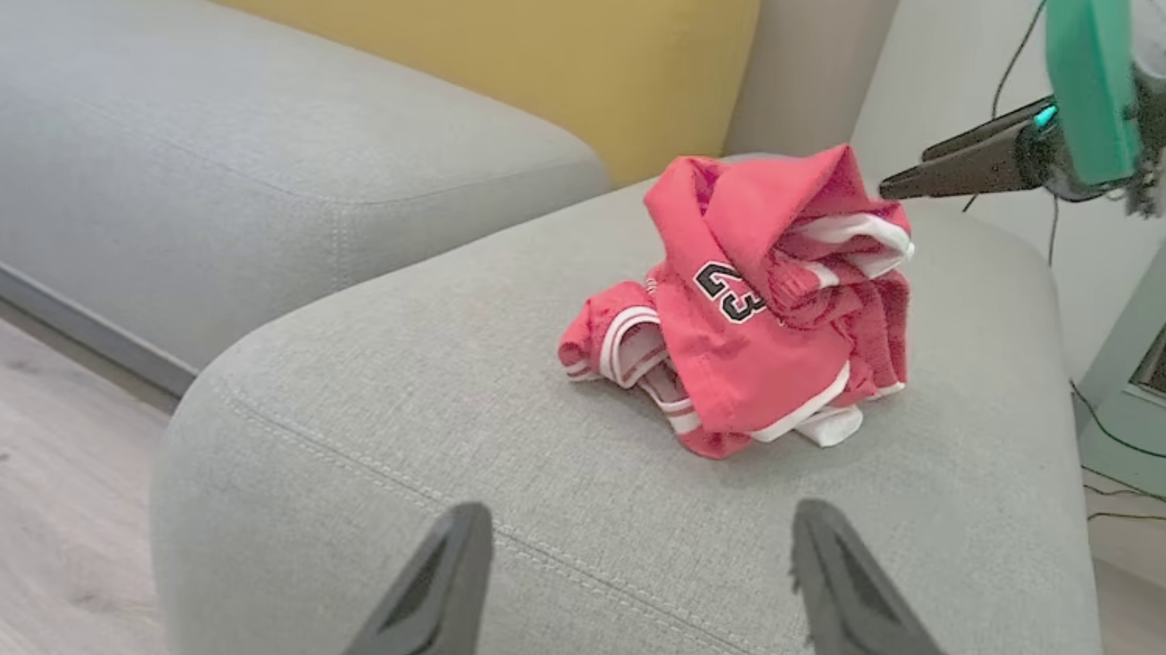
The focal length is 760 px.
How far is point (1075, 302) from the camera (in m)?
1.392
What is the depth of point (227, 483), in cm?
41.7
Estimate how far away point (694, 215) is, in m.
0.407
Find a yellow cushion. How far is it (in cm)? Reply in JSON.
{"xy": [572, 3], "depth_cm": 108.3}
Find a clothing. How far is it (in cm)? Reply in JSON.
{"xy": [771, 296], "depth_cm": 38.9}
